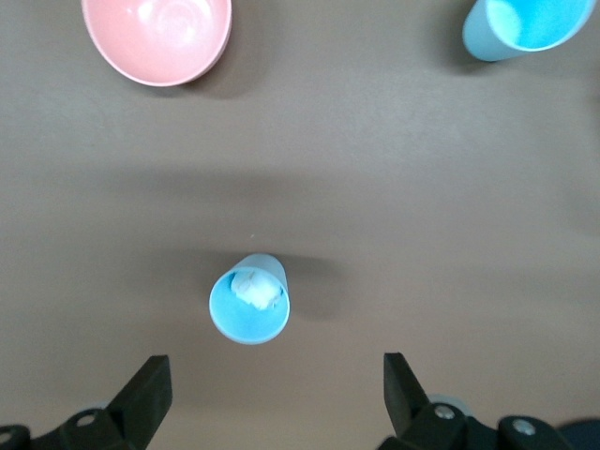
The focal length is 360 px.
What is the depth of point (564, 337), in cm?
40.6
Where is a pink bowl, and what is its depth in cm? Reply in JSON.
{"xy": [161, 42], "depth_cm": 36.5}
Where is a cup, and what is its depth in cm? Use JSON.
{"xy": [532, 27], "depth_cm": 32.5}
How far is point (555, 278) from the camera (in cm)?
39.2
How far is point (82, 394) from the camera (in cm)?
47.5
